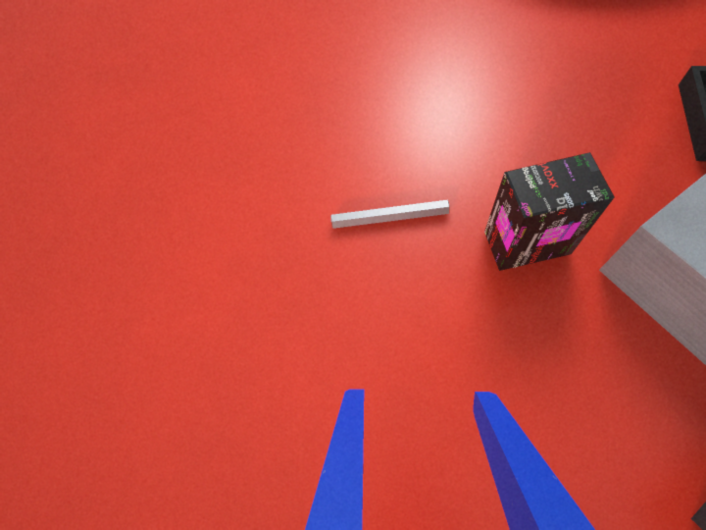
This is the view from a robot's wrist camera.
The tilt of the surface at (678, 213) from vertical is 90°.
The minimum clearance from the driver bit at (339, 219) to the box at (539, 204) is 2.2 cm.
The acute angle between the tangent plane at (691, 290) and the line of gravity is 0°.
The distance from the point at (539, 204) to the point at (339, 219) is 11.0 cm.
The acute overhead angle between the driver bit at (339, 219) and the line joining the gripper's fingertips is 6°.
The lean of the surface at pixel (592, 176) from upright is 90°.
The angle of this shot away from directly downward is 25°.
